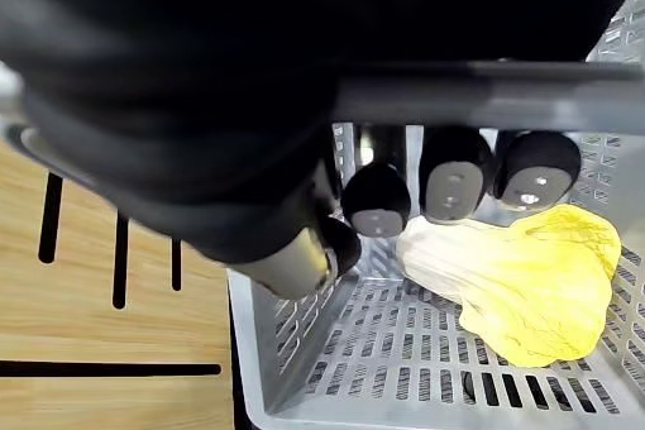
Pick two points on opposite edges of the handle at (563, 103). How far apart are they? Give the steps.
Real span ~ 1.1 cm
Endpoints: (562, 129), (565, 64)
Span in the image = sqrt((565 - 562)**2 + (129 - 64)**2) = 65 px
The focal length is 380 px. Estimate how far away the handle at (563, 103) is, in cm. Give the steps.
Distance from the camera = focal length * real span / span in the image = 380 * 1.1 / 65 = 6.4 cm
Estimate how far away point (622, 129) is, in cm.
7.2
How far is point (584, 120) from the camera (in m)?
0.070
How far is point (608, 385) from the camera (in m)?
0.276
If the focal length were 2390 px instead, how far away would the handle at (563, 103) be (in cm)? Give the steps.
Distance from the camera = focal length * real span / span in the image = 2390 * 1.1 / 65 = 40.4 cm
